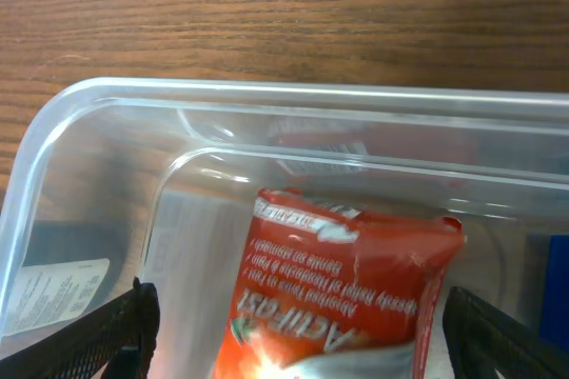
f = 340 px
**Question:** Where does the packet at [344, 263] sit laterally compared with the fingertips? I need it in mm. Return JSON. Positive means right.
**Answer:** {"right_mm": 13}

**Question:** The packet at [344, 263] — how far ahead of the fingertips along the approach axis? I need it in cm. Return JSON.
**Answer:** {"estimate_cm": 0.8}

